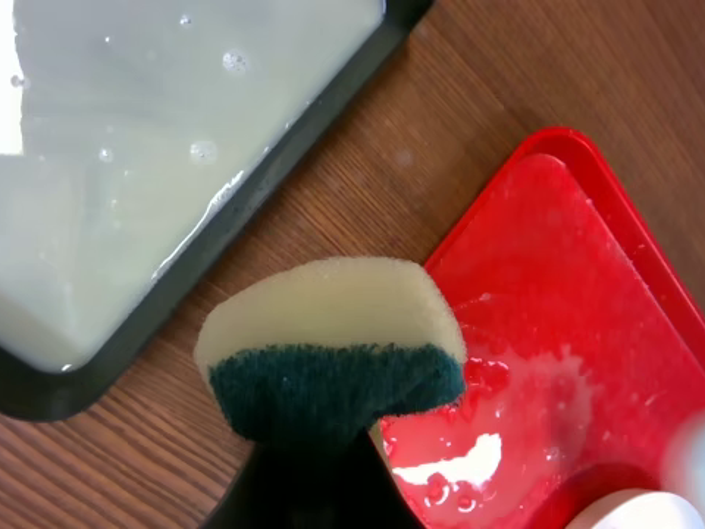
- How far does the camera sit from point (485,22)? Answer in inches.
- It's about 11 in away.
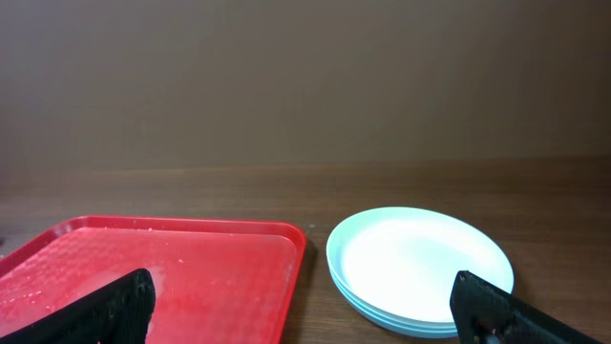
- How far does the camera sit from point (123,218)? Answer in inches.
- It's about 19 in away.
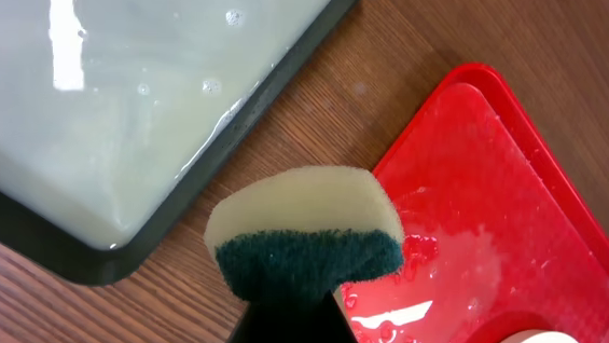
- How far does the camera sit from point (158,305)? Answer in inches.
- It's about 9 in away.
